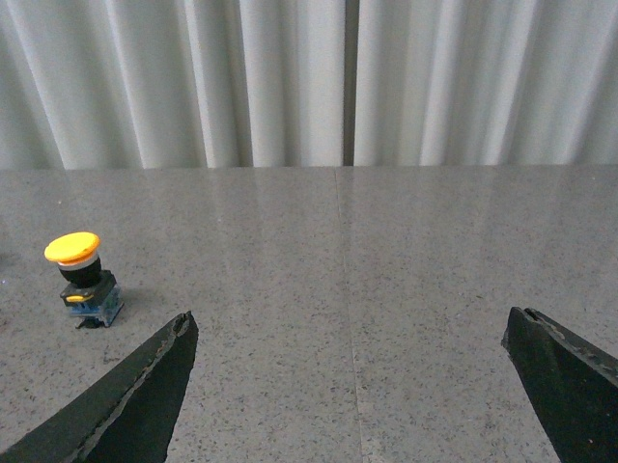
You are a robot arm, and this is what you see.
<question>distance camera point (416,388)</question>
<answer>Roughly 268 millimetres</answer>
<question>Could you estimate how far the yellow button near (82,281) is from the camera?</question>
<answer>Roughly 300 millimetres</answer>
<question>Next: point (264,347) or point (527,209), which is closer to the camera?</question>
<answer>Point (264,347)</answer>
<question>how far away is point (603,41) from the camera in this shot</question>
<answer>Roughly 566 millimetres</answer>
<question>Depth of point (447,220) from the viewer?</question>
<answer>Roughly 483 millimetres</answer>
<question>how far away is point (447,220) from point (416,388)</question>
<answer>Roughly 268 millimetres</answer>
<question>Which one is more in the foreground, point (402,48) or point (178,311)?</question>
<answer>Point (178,311)</answer>
